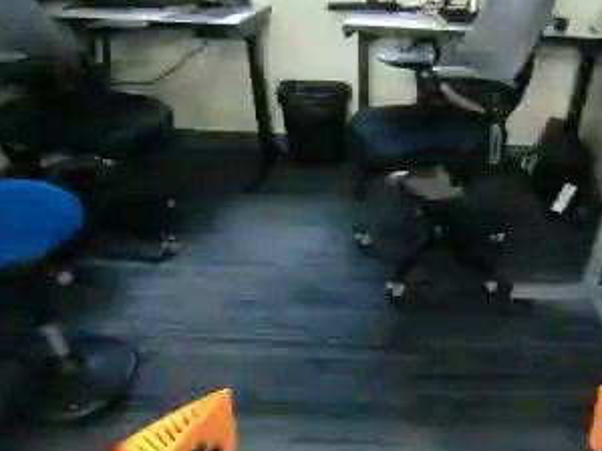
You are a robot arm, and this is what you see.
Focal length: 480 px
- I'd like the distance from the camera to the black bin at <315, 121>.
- ~8.5ft
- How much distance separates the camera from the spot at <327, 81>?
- ~8.7ft
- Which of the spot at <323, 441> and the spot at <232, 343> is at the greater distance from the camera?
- the spot at <232, 343>
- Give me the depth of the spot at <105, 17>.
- ~7.4ft
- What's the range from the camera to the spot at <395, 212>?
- ~7.3ft
